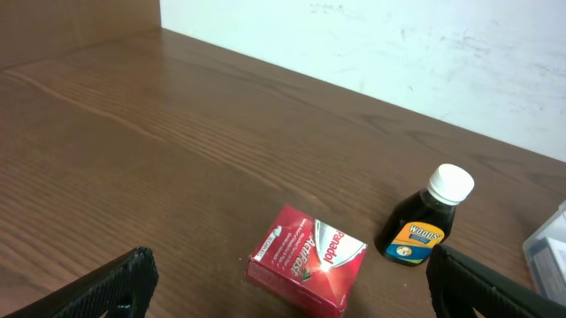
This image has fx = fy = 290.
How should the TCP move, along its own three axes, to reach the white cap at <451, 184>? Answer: 135 millimetres right; 47 millimetres down; 128 millimetres forward
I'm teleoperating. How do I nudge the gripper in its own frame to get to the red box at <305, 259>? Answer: 18 millimetres right; 109 millimetres down; 109 millimetres forward
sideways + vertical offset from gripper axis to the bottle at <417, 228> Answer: 121 millimetres right; 98 millimetres down
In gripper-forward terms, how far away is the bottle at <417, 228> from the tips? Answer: 135 millimetres
